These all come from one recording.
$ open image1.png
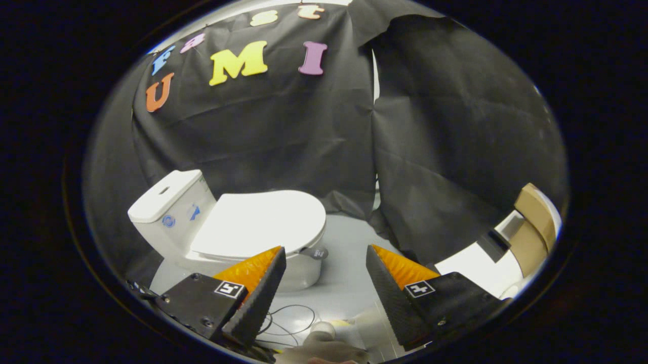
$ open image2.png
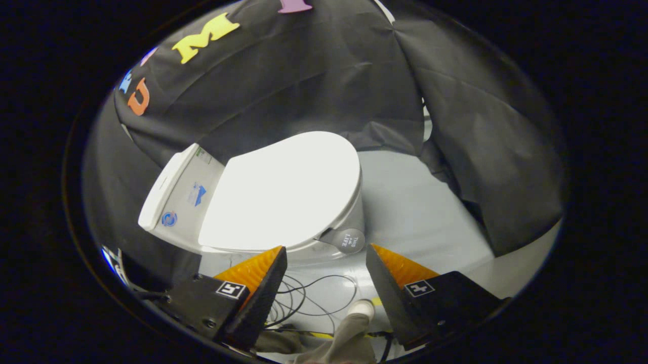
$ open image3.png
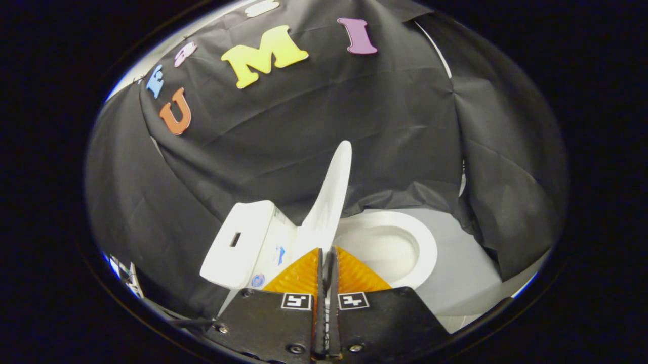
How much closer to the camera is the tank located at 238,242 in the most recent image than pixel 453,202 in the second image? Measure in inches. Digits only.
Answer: 5.9
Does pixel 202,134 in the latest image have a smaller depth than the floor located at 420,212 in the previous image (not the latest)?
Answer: nope
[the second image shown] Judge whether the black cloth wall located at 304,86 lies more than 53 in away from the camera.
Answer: nope
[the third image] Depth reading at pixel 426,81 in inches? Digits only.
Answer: 20.3
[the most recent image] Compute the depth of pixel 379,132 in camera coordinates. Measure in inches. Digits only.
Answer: 31.9
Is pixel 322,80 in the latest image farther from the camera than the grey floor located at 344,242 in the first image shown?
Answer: nope
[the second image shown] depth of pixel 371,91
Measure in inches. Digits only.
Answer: 27.6
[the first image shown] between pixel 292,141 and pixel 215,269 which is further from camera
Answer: pixel 292,141
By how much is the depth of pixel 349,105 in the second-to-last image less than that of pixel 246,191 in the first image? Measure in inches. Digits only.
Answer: 12.9
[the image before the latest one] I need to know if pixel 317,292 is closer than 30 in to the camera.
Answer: yep
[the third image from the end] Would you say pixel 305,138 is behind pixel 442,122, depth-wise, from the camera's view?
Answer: yep
